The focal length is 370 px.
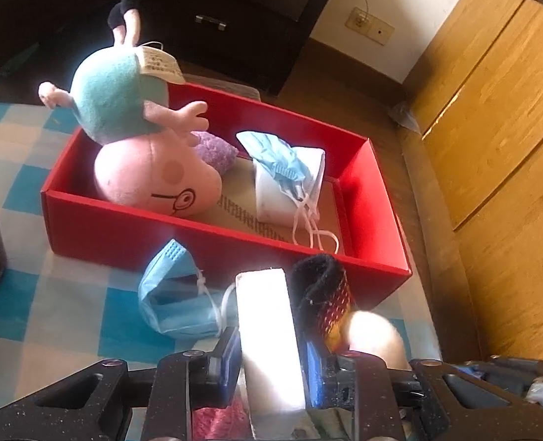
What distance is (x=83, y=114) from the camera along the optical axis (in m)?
0.227

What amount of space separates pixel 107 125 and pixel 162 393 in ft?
0.681

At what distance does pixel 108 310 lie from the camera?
0.244 meters

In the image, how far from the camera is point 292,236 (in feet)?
1.123

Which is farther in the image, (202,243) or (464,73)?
(464,73)

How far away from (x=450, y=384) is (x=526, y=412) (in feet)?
0.085

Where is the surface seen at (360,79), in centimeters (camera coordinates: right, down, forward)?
(34.4, -55.9, 135.9)

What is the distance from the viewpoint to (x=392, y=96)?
137.6cm

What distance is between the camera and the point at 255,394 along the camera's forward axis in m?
0.112

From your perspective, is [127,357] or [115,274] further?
[115,274]

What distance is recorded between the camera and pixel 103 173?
24.2 centimetres

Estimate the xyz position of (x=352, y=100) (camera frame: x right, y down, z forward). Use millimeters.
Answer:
(292, -441, 1289)

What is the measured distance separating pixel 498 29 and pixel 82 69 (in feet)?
3.441

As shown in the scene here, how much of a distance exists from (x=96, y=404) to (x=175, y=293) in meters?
0.175

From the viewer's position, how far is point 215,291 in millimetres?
258

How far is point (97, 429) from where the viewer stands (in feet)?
0.190

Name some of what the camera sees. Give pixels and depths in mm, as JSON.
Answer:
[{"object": "white foam block", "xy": [269, 339], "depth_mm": 121}, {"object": "fuzzy plush pig", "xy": [148, 165], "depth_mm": 243}, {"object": "table", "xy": [68, 309], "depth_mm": 231}, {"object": "matt red cardboard box", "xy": [376, 195], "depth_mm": 357}]
